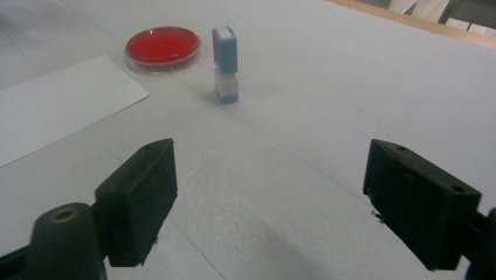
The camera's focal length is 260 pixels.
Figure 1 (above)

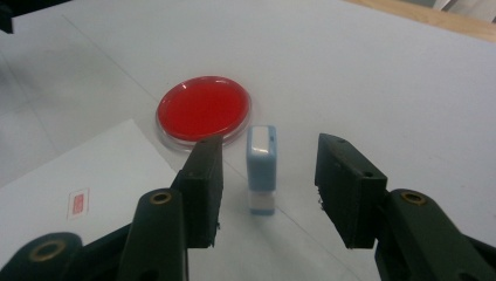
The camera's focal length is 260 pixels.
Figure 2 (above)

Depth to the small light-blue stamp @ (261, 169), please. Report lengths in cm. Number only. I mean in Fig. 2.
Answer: 12.5
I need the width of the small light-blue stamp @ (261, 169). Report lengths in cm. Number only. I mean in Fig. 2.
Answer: 1.4
